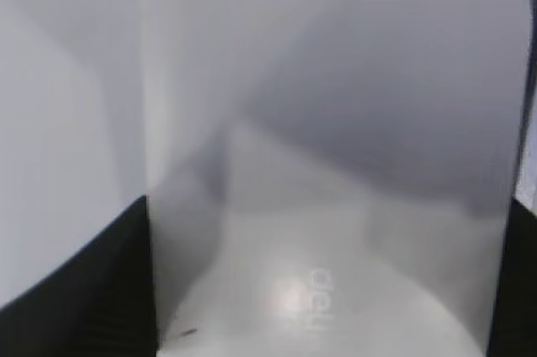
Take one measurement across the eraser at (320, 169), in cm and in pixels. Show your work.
Real size ≈ 5.9 cm
Edge pixels: (151, 169), (513, 169)
Apparent size = 513 - 151 = 362 px
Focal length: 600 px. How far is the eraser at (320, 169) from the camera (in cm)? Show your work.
Depth = focal length × real size / apparent size = 600 × 5.9 / 362 = 9.8 cm
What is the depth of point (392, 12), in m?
0.092
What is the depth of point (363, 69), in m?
0.094
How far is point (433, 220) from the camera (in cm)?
10.0
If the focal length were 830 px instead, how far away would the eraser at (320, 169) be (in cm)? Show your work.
Depth = focal length × real size / apparent size = 830 × 5.9 / 362 = 13.5 cm
